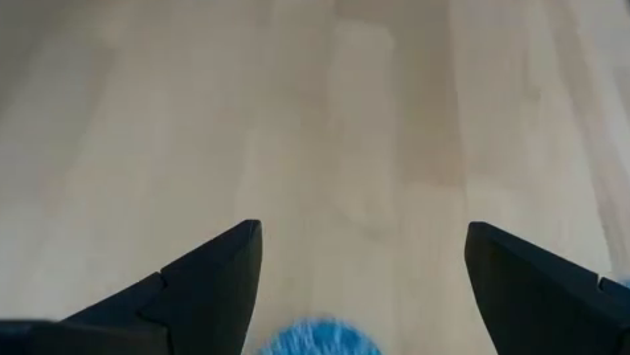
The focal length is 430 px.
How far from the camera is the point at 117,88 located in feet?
0.899

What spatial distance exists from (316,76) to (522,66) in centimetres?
17.0

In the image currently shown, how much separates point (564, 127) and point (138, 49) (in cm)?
31.3

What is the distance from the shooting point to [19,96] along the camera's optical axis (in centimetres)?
26.1

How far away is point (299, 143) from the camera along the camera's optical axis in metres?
0.275

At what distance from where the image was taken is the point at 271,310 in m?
0.228

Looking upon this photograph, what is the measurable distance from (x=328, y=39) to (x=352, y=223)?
14.6 centimetres

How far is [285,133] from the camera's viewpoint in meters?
0.277

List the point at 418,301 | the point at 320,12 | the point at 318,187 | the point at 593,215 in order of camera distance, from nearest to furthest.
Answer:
the point at 418,301 < the point at 318,187 < the point at 593,215 < the point at 320,12

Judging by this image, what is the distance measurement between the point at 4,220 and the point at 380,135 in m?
0.222

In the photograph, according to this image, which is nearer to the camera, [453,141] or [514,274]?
[514,274]

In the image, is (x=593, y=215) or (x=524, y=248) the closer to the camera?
(x=524, y=248)

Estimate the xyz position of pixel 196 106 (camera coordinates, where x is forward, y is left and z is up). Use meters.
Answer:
(0.276, 0.076, 0.046)

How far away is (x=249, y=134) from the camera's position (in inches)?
10.75

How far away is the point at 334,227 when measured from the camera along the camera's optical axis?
0.834 feet

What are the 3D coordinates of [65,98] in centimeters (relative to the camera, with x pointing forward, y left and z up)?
(26.5, 15.4, 4.9)

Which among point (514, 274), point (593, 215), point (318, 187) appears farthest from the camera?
point (593, 215)

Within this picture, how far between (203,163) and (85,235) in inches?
2.90

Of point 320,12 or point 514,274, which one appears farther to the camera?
point 320,12

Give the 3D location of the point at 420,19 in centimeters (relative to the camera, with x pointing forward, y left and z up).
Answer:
(34.4, -8.6, 12.9)

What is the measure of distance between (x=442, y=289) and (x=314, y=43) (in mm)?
193

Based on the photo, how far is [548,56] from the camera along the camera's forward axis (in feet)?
1.141

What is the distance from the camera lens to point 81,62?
27.8 centimetres
